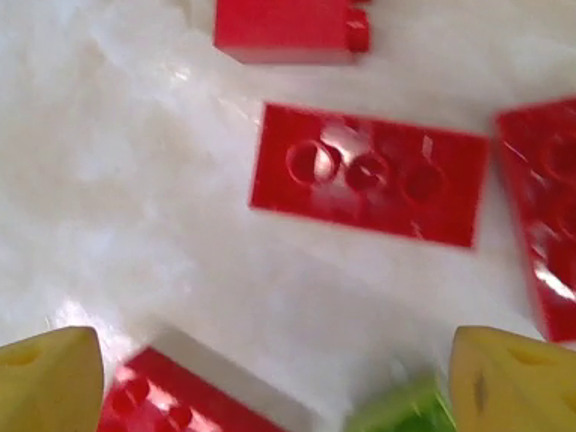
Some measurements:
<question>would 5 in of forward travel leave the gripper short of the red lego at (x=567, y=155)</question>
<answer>nope</answer>
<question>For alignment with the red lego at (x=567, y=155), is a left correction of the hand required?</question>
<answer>nope</answer>
